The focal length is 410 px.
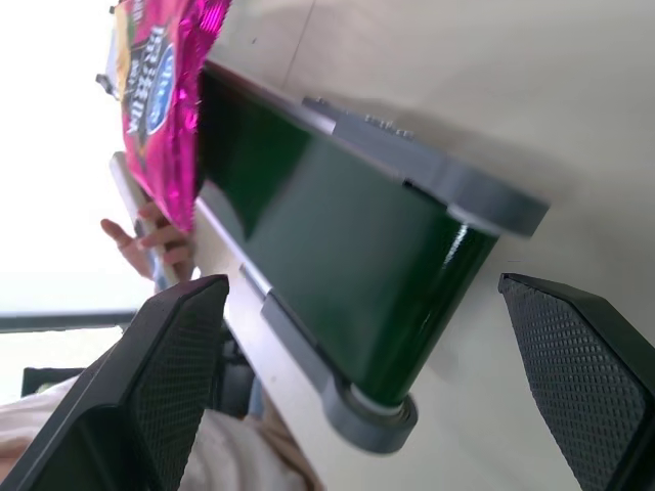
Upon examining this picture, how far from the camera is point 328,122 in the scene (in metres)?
0.170

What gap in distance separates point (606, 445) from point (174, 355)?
73mm

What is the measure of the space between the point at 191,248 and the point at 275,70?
228 millimetres

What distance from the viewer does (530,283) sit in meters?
0.092

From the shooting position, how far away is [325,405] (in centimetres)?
16.2

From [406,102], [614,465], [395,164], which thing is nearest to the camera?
[614,465]

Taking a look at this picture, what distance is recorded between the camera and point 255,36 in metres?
0.402

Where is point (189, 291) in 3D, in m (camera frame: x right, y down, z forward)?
(-0.028, 0.009, 0.083)

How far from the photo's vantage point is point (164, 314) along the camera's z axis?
7.3 cm

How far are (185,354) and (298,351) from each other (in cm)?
10.7

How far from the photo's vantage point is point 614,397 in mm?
62

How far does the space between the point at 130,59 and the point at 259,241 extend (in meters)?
0.165

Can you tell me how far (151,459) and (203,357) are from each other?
0.076 ft

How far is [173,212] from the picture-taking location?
0.242m

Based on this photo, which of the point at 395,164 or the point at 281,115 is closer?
the point at 395,164

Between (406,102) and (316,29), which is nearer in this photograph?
(406,102)

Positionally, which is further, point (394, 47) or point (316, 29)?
point (316, 29)

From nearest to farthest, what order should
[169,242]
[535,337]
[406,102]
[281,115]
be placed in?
1. [535,337]
2. [281,115]
3. [406,102]
4. [169,242]

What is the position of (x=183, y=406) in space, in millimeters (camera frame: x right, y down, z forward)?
(-26, 29, 73)

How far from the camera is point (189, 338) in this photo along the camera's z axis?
7.7 cm

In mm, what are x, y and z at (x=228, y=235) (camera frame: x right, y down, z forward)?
(-57, -7, 235)

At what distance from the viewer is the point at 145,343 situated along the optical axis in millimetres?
66
